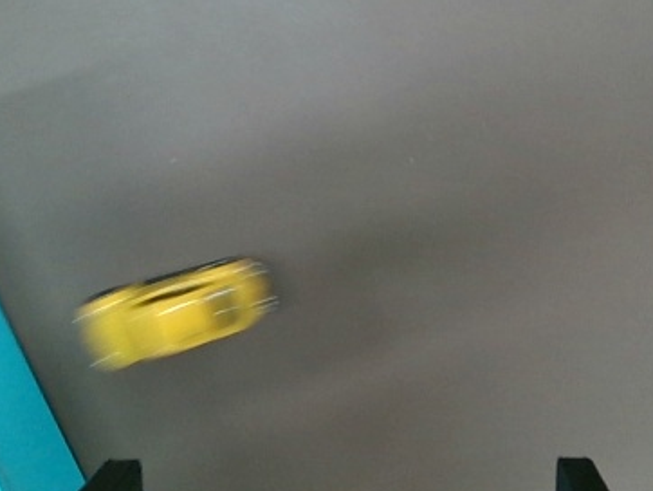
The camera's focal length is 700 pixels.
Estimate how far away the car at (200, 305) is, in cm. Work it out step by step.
True span: about 12.3 cm
Edge pixels: (81, 338), (271, 287)
Span in pixels = sqrt((271 - 81)^2 + (338 - 287)^2) = 197 px
Depth = focal length * true span / span in pixels = 700 * 12.3 / 197 = 43.7 cm
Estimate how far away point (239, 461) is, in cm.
47.4
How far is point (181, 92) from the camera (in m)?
0.41
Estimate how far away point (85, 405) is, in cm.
44.9
